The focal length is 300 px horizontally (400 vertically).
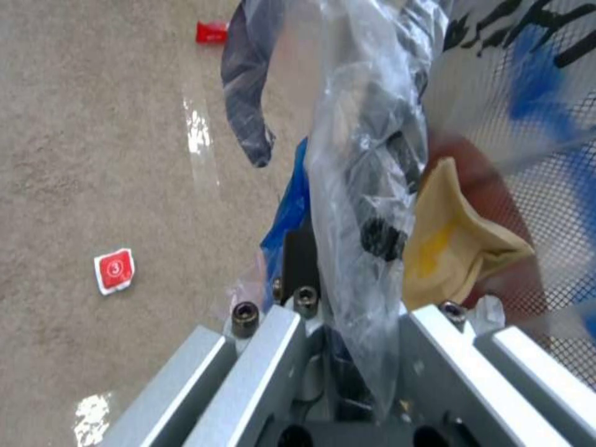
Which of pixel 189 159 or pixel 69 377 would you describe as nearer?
pixel 69 377

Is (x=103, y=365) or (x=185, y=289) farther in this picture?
(x=185, y=289)

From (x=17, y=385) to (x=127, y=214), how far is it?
19.9cm

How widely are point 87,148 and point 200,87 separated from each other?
0.211 meters

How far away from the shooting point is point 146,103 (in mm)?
536

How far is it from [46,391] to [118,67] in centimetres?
40.6

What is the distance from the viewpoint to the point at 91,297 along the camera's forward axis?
15.97 inches

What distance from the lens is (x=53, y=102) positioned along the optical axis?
483 mm

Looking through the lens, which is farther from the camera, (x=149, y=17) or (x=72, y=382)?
(x=149, y=17)

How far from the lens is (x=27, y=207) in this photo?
0.418 metres

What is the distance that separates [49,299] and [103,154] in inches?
7.15

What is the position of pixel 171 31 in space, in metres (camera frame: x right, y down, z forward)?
(-0.258, -0.290, 0.611)

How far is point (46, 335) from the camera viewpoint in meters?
0.375

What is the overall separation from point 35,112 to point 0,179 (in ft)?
0.319

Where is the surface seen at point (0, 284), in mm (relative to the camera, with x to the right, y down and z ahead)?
(-375, 59, 378)

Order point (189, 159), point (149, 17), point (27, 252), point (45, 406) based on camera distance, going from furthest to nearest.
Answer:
point (149, 17) > point (189, 159) > point (27, 252) > point (45, 406)

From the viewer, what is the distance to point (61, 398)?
358mm

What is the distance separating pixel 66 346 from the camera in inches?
14.86

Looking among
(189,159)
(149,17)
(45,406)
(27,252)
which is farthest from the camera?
(149,17)

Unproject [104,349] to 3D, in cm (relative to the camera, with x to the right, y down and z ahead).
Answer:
(-25.1, 12.4, 39.0)

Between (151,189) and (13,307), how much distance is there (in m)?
0.202

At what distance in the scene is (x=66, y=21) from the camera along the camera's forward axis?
0.542 m

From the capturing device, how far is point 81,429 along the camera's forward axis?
13.93 inches
